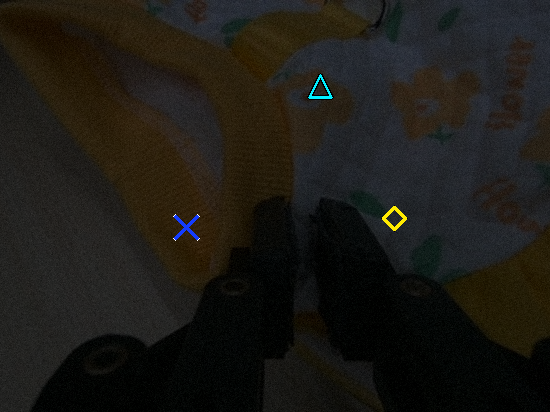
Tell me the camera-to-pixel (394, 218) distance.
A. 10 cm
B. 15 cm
A. 10 cm
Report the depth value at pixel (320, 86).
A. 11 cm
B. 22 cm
A. 11 cm
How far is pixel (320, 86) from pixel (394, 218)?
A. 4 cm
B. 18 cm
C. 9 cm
A. 4 cm
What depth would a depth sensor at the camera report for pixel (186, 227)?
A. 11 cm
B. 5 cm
A. 11 cm
